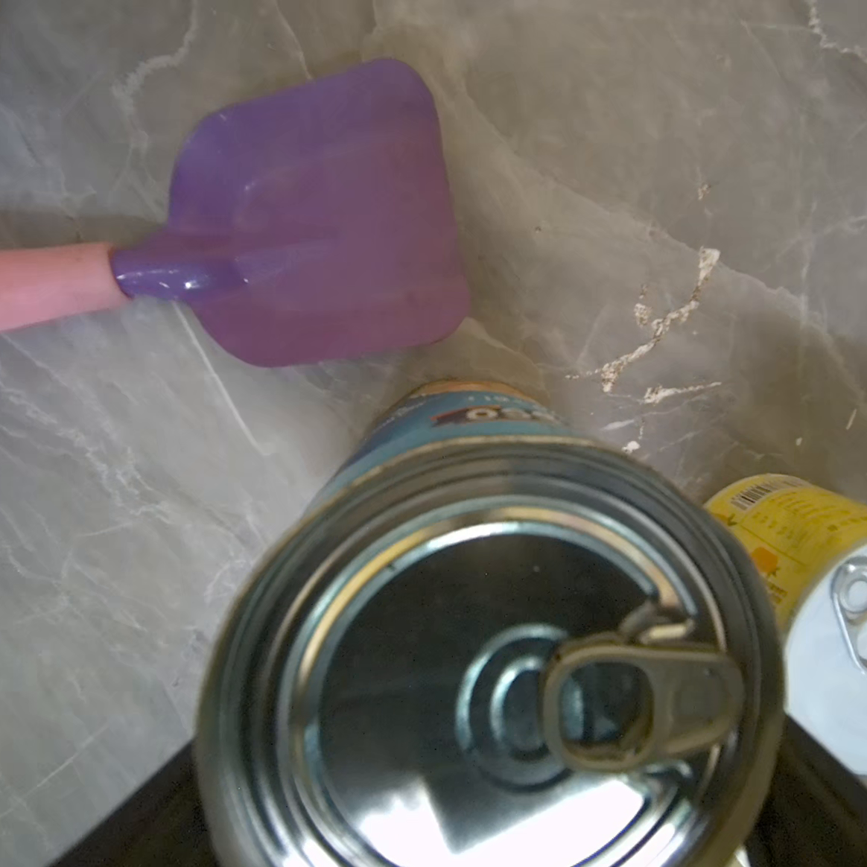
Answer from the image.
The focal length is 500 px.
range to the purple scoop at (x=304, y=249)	15.1 centimetres
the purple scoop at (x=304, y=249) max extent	10.0 centimetres
